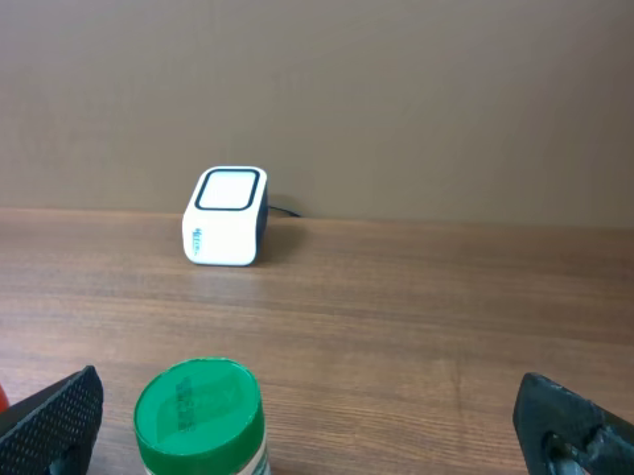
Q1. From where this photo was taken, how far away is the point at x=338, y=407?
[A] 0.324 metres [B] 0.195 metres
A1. A

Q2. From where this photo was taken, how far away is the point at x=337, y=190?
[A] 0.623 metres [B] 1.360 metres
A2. A

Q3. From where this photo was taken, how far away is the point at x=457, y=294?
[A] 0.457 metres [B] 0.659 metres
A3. A

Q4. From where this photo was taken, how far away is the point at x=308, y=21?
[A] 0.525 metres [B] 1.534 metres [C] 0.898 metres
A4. A

